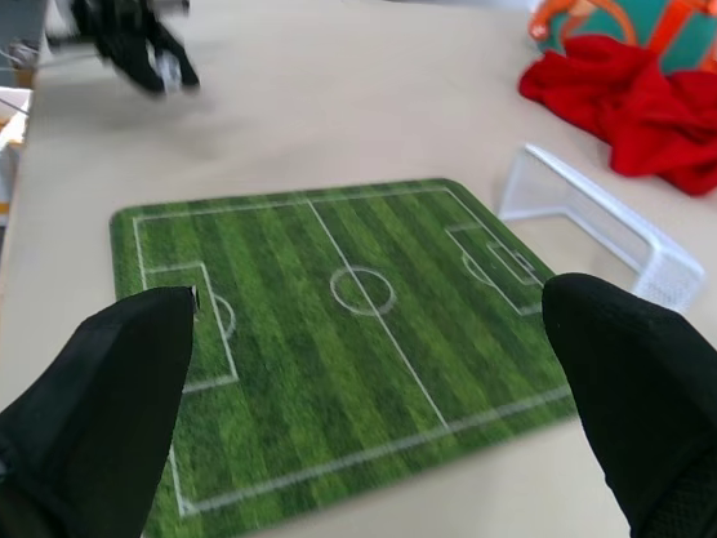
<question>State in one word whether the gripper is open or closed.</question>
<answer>Open</answer>
<question>Please estimate how far the point at (682,14) lies from the point at (346,173). Report lengths in m. Digits only.</question>
<answer>0.467</answer>
<question>I want to know how far the mat at (335,337) is from the camera. Report lengths in m. Digits only.</question>
<answer>0.242</answer>
<question>Straight-line distance, the goal at (599,229) to the mat at (335,337), in m? Digits only.</question>
<answer>0.218</answer>
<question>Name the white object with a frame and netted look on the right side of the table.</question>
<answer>A miniature soccer goal</answer>
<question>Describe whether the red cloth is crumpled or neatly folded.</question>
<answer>The red cloth is crumpled.</answer>
<question>Depth-wise, which is further back, the point at (205,427) or the point at (98,114)?</question>
<answer>point at (98,114)</answer>
